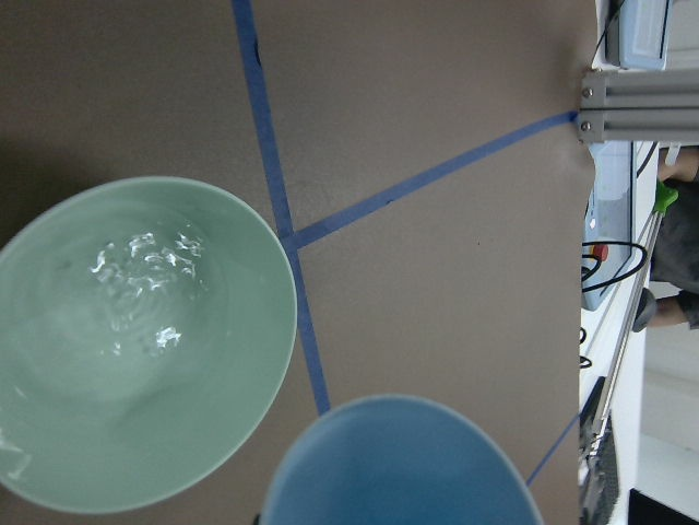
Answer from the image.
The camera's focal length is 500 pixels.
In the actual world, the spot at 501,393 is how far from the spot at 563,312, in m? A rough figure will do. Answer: 0.14
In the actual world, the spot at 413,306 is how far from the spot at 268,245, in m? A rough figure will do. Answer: 0.18
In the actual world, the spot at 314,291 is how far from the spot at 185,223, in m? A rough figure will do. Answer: 0.10
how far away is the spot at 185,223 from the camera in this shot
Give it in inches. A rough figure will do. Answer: 8
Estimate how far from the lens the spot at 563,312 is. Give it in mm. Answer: 565
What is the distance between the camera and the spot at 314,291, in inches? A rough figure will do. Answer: 11
